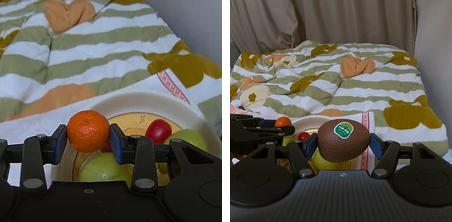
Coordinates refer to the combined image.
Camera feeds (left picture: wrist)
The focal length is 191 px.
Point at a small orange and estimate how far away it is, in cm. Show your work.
Position in the image: (88, 130)
Opposite edges: (68, 138), (109, 124)
Size in the image = sqrt((109 - 68)^2 + (138 - 124)^2) = 43 px
Physical size: about 3.3 cm
Distance = focal length * physical size / size in the image = 191 * 3.3 / 43 = 14.7 cm
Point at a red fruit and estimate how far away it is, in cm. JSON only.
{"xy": [158, 130], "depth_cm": 20.3}
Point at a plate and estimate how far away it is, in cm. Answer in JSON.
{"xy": [142, 103], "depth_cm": 23.5}
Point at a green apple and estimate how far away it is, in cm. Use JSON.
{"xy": [103, 167], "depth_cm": 15.2}
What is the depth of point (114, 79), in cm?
46.4
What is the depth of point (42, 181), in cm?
6.5
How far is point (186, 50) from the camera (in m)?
0.540
